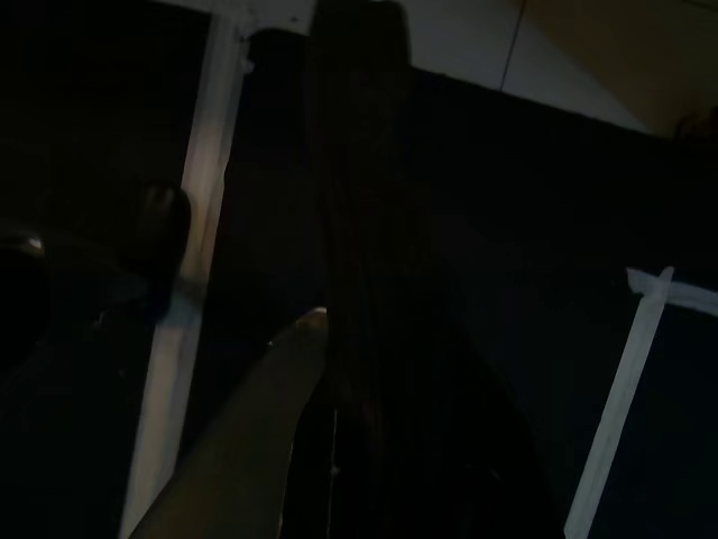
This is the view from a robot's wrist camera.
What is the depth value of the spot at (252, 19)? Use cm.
55.4
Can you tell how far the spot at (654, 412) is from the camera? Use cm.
59.2
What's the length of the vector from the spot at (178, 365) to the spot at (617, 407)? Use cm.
57.4
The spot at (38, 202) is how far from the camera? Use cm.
56.0
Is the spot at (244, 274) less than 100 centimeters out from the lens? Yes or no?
yes
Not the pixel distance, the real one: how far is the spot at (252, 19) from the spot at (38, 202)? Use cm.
35.1
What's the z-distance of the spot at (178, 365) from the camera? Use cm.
57.1
